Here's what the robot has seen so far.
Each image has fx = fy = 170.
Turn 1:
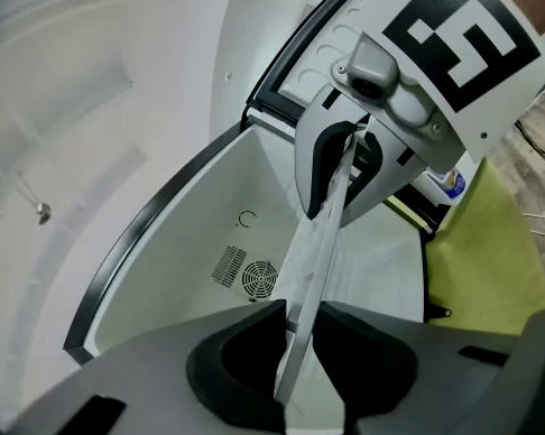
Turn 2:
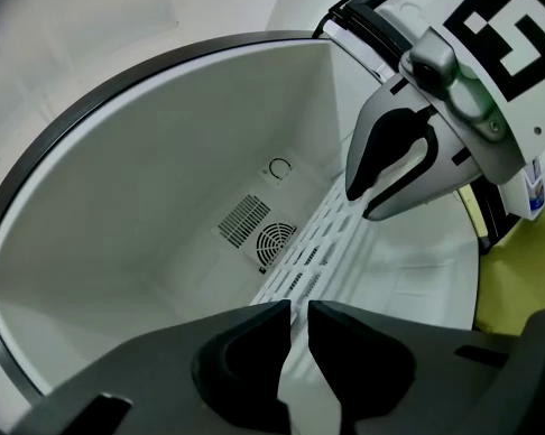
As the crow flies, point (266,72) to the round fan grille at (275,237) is 9.0 inches.
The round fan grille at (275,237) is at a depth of 11.2 inches.
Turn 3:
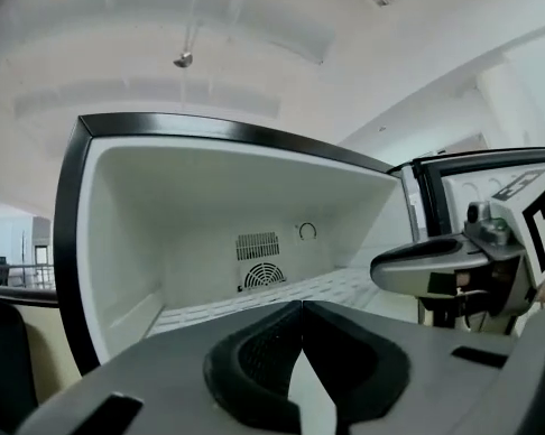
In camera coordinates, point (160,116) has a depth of 4.2 inches.
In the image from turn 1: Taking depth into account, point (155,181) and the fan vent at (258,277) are 126.5 inches apart.
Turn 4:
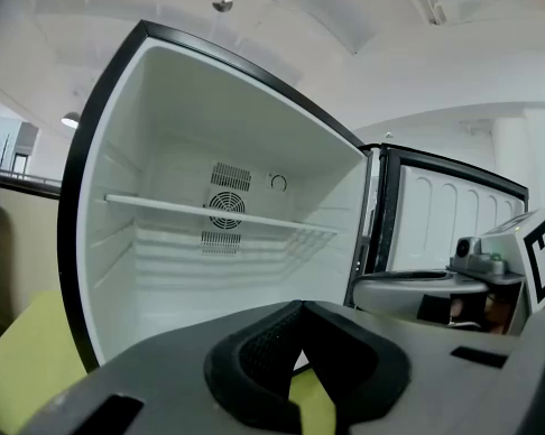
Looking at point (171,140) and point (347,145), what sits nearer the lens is point (347,145).
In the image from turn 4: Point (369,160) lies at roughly 11.3 inches from the camera.
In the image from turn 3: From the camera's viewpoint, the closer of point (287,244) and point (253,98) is point (287,244).
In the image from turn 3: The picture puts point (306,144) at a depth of 6.1 inches.
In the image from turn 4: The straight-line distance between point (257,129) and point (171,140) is 7.1 inches.
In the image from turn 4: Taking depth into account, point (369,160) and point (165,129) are 15.7 inches apart.
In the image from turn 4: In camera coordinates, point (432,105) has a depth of 35.3 inches.
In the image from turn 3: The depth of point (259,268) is 12.8 inches.
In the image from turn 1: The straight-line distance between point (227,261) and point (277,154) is 9.8 inches.
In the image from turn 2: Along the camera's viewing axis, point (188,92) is 3.6 inches out.
